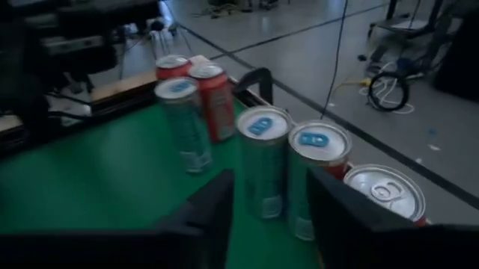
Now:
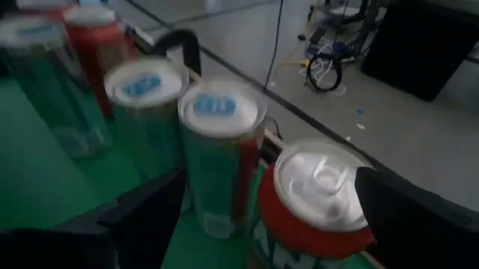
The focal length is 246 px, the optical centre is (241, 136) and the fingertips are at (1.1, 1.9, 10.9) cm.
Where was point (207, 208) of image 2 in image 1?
[300, 214]
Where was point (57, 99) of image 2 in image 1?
[187, 131]
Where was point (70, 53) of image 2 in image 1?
[198, 98]
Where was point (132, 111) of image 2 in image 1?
[254, 142]
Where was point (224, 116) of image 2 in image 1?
[320, 147]
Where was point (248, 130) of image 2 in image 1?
[340, 157]
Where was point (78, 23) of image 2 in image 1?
[199, 76]
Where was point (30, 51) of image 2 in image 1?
[177, 100]
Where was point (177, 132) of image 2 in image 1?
[282, 157]
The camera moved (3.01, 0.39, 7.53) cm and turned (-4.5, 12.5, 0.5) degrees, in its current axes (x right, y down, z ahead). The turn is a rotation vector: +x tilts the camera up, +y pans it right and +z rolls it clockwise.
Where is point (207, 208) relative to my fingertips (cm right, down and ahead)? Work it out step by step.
In image 1: (300, 214)
Lens distortion: small
Without the rotation = (300, 214) rotated by (4.5, -12.5, -0.5) degrees = (245, 191)
Disparity in x = 245 - 207 = 38 px
Pixels from centre = 245 - 241 = 4 px
Depth = (focal length * move right - pixels from centre * move ahead) / disparity = (246 * 3.01 - 4 * 7.53) / 38 = (740.46 - 30.12) / 38 = 710.34 / 38 = 18.7 cm
Right of the camera = (x - centre x) * depth / focal length = (207 - 241) * 18.7 / 246 = -2.6 cm
Down from the camera = (y - centre y) * depth / focal length = (208 - 136) * 18.7 / 246 = 5.5 cm
Offset = (right, down, depth) - fingertips = (-2.6, 5.5, 18.7) - (1.1, 1.9, 10.9) = (-3.7, 3.6, 7.8) cm
Between the fingers? no
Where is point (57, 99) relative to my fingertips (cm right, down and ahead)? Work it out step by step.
In image 1: (187, 131)
Lens distortion: small
Without the rotation = (187, 131) rotated by (4.5, -12.5, -0.5) degrees = (126, 111)
Disparity in x = 126 - 57 = 69 px
Pixels from centre = 126 - 241 = -115 px
Depth = (focal length * move right - pixels from centre * move ahead) / disparity = (246 * 3.01 - (-115) * 7.53) / 69 = (740.46 - (-865.95)) / 69 = 1606.41 / 69 = 23.3 cm
Right of the camera: about -17.7 cm
Down from the camera: about -3.6 cm
Offset = (right, down, depth) - fingertips = (-17.7, -3.6, 23.3) - (1.1, 1.9, 10.9) = (-18.8, -5.5, 12.4) cm
Between the fingers? no
